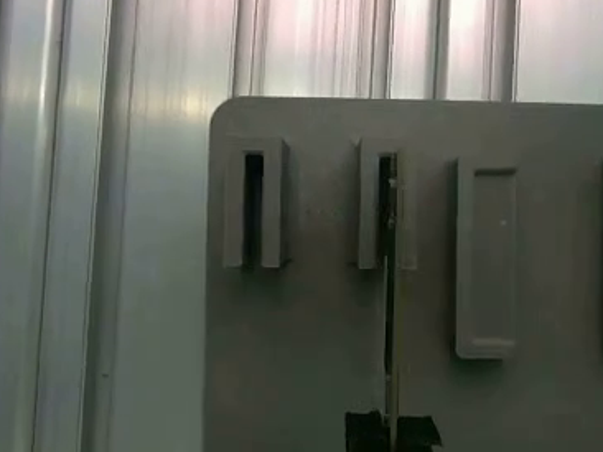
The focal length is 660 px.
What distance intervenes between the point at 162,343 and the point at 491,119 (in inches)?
4.80

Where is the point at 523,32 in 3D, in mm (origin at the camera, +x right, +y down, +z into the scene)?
(70, -61, 199)

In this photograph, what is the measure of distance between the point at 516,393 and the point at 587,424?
0.93 inches

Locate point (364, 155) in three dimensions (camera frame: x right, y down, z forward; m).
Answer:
(0.018, -0.020, 0.185)

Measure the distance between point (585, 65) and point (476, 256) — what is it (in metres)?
0.072

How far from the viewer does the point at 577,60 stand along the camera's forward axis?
0.199m

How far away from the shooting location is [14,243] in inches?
8.24

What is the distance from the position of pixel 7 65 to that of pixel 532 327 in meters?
0.182

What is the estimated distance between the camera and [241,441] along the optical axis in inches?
7.88

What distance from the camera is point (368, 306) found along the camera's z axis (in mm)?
196

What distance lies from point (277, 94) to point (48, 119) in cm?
7.3

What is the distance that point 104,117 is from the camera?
0.680 feet

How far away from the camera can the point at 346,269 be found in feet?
0.644

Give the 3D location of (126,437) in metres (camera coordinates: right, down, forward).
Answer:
(-0.054, 0.065, 0.208)

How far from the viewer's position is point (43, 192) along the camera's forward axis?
8.22 inches

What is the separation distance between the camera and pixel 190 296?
206 millimetres

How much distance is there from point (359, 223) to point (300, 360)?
45 mm

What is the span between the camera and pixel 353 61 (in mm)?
202
